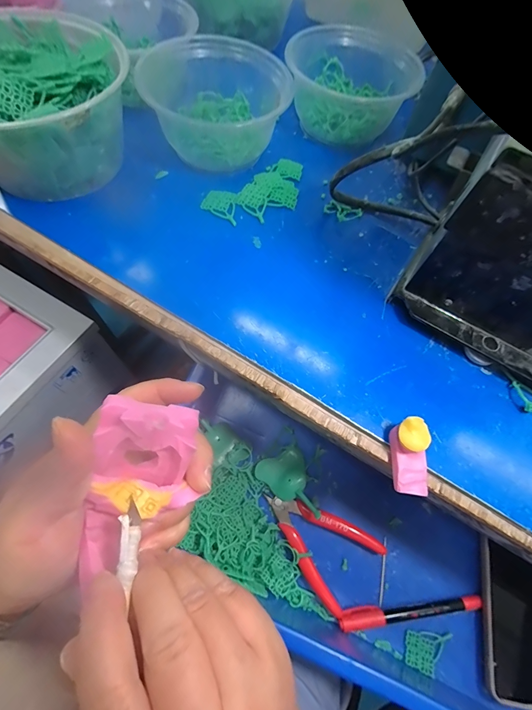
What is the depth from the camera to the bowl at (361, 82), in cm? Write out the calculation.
Edge pixels: (289, 70), (425, 71)
Real size across the view ~ 13.9 cm
Apparent size = sqrt((425 - 289)**2 + (71 - 70)**2) = 136 px
Focal length ~ 320 px
Depth = focal length * real size / apparent size = 320 * 13.9 / 136 = 32.7 cm
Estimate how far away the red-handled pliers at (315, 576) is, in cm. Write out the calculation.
Edge pixels: (277, 498), (339, 620)
Real size across the view ~ 13.4 cm
Apparent size = sqrt((339 - 277)**2 + (620 - 498)**2) = 137 px
Depth = focal length * real size / apparent size = 320 * 13.4 / 137 = 31.3 cm
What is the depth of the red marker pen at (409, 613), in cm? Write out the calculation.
Edge pixels: (338, 622), (482, 601)
Real size across the view ~ 13.4 cm
Apparent size = sqrt((482 - 338)**2 + (622 - 601)**2) = 146 px
Depth = focal length * real size / apparent size = 320 * 13.4 / 146 = 29.4 cm
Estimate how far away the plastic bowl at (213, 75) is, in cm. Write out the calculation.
Edge pixels: (135, 84), (293, 84)
Real size across the view ~ 15.0 cm
Apparent size = 293 - 135 = 158 px
Depth = focal length * real size / apparent size = 320 * 15.0 / 158 = 30.4 cm
